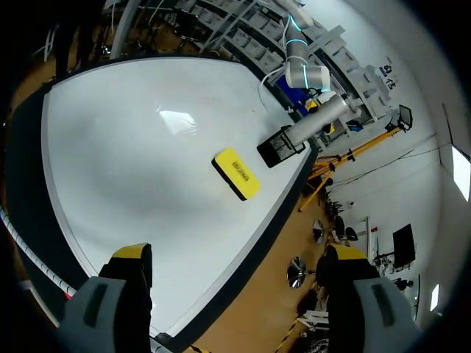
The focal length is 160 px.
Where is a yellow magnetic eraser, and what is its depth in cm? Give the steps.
Pixel: (228, 163)
Endpoints: (220, 153), (253, 195)
Size in pixels = √((253 - 220)² + (195 - 153)²) = 53 px
True size ≈ 10.9 cm
Depth = focal length · true size / size in pixels = 160 · 10.9 / 53 = 32.9 cm
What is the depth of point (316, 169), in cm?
187.7
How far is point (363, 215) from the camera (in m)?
2.201
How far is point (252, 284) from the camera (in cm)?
107.2
